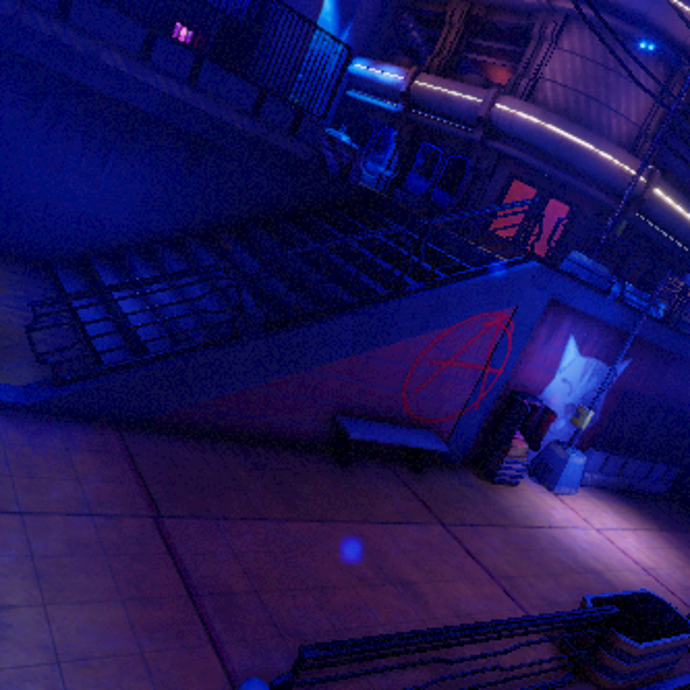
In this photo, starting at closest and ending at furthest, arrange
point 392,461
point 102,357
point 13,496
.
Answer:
point 13,496 < point 102,357 < point 392,461

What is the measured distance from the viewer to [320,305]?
42.9 ft

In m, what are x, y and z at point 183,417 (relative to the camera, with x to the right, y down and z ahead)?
(-2.40, 1.15, 10.57)

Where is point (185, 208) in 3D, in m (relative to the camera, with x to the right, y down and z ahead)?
(-3.47, -3.03, 15.93)

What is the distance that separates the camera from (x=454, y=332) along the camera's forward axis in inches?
495

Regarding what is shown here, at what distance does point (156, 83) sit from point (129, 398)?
7633 mm

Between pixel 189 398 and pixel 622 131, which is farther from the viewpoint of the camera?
pixel 622 131

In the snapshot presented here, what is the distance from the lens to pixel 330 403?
38.9ft

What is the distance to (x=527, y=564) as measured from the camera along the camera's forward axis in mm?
10989

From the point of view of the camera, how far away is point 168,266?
14.7 metres

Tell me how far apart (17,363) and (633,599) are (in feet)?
31.9

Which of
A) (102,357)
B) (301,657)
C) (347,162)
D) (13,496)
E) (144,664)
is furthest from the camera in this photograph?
(347,162)

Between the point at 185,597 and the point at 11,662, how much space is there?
70.1 inches

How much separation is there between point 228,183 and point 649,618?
12655 millimetres

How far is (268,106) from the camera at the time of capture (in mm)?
15863

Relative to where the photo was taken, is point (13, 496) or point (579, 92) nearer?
point (13, 496)

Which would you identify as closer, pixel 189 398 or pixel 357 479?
pixel 189 398

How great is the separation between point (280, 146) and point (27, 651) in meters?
12.8

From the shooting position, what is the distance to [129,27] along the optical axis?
1402 cm

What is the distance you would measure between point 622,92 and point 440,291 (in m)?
13.7

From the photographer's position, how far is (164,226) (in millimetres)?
15888

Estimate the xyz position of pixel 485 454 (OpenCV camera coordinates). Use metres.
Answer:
(3.22, 2.50, 14.47)

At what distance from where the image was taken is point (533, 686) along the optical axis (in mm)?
7660
